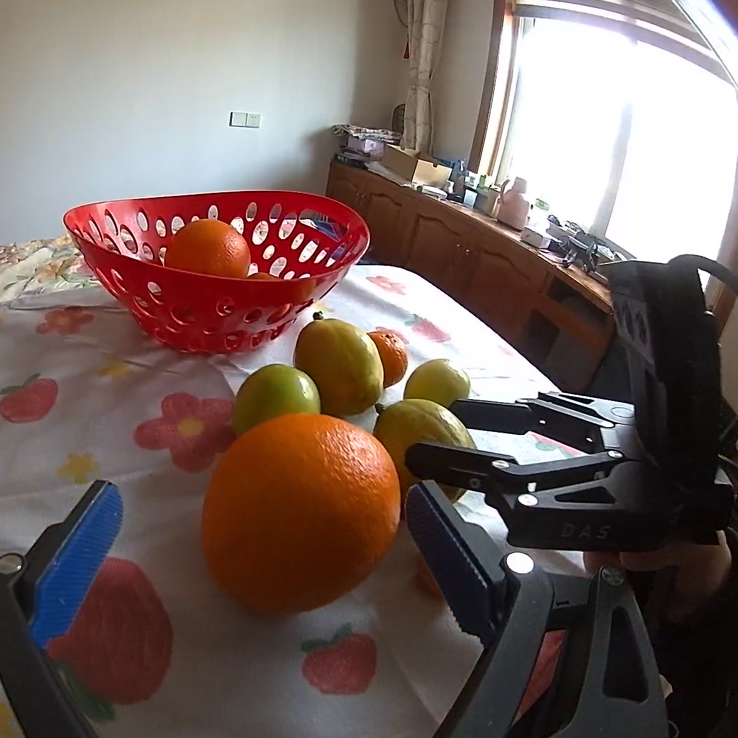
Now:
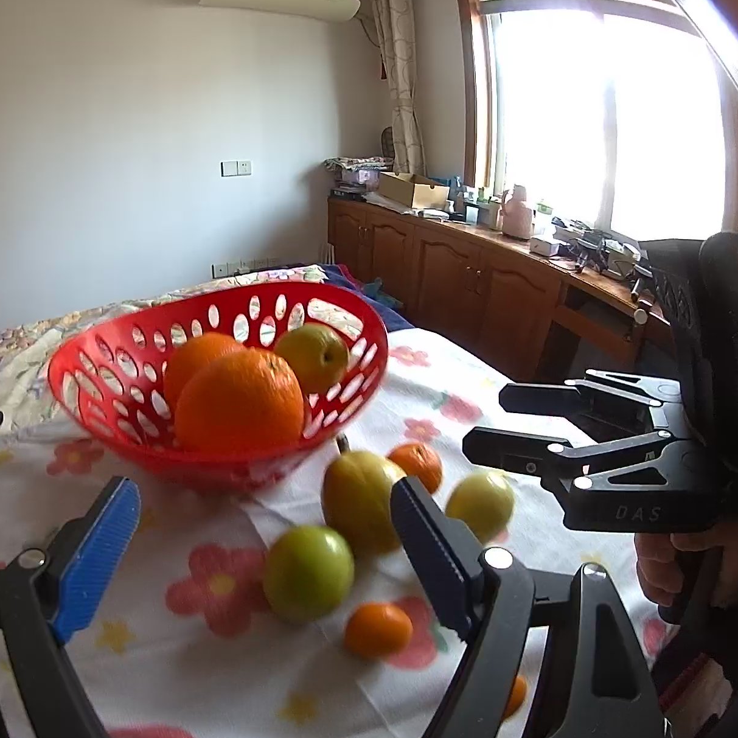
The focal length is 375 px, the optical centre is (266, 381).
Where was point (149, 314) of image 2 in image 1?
[154, 203]
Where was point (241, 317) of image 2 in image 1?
[237, 219]
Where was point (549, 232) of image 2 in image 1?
[542, 226]
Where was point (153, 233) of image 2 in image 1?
[153, 171]
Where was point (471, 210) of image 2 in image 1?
[469, 194]
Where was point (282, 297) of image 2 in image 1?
[278, 205]
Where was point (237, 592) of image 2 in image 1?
[205, 434]
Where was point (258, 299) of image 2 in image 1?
[255, 205]
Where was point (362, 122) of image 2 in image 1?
[377, 95]
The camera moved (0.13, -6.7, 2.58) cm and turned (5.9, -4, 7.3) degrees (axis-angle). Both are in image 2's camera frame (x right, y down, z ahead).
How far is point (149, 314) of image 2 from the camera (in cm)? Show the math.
In image 1: (154, 203)
Lens distortion: too large to triangulate
Estimated depth ~ 33.6 cm
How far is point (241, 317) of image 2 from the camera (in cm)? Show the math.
In image 1: (237, 219)
Lens distortion: too large to triangulate
Estimated depth ~ 36.9 cm
